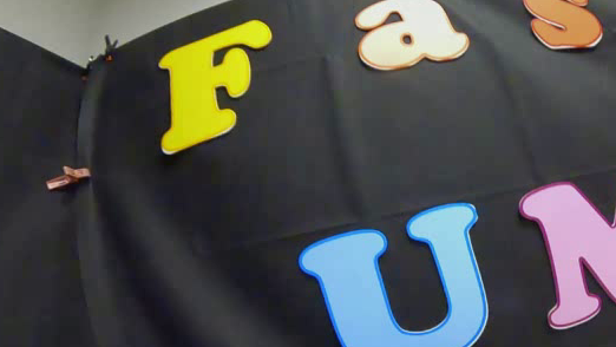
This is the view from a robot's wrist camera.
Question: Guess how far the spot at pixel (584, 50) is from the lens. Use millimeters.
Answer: The depth is 643 mm.

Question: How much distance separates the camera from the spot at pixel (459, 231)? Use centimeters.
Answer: I'd estimate 60.9 cm.

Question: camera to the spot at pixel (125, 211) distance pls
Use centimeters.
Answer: Looks like 77.0 cm.

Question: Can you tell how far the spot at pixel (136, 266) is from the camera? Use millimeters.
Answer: It's roughly 728 mm from the lens.

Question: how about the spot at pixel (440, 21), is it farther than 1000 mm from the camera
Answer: nope

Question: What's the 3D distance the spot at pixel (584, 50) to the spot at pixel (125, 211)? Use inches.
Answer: Roughly 42.8 in in a straight line.

